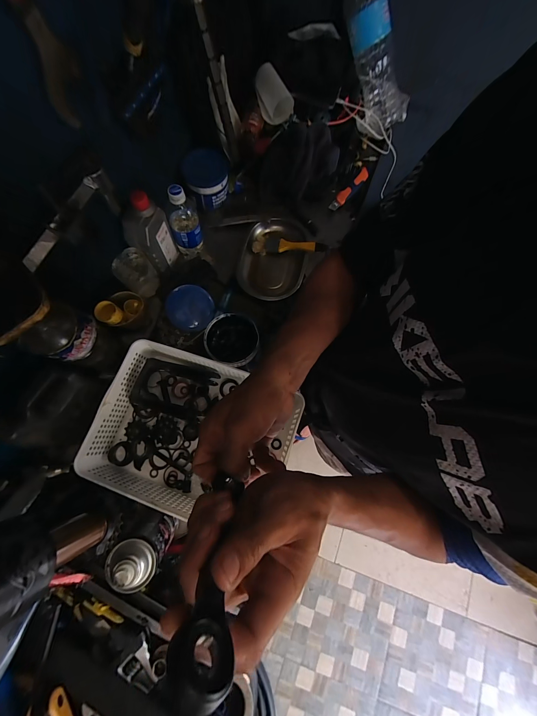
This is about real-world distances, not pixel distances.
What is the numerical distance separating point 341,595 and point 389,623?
8.83 inches

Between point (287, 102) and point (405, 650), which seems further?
point (405, 650)

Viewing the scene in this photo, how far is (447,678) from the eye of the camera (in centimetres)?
118.5

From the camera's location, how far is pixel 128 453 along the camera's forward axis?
51.9cm

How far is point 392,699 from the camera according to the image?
116.4cm

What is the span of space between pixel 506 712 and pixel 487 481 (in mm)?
1890

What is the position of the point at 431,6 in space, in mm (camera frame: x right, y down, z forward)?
(459, -987, 777)

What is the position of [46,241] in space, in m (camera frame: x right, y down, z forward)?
(-0.300, -0.158, 0.374)

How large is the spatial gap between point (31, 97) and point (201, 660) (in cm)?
52.8

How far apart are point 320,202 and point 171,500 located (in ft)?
2.429

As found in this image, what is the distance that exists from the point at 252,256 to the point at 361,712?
6.047ft

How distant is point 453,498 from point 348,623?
1.446 meters

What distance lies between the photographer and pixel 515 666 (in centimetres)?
121.5

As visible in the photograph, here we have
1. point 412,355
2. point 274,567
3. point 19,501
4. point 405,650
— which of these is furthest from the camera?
point 405,650

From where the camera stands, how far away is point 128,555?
1.175ft

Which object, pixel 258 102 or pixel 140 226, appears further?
pixel 258 102

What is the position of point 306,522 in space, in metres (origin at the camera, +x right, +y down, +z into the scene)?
(0.027, 0.118, 0.197)

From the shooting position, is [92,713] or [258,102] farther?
[258,102]

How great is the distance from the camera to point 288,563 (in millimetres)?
185

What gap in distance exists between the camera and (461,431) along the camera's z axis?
22.8 cm

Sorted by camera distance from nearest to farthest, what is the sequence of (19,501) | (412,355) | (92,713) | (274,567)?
(274,567), (412,355), (92,713), (19,501)

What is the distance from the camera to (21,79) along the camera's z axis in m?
0.303

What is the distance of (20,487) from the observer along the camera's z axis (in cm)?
47.4
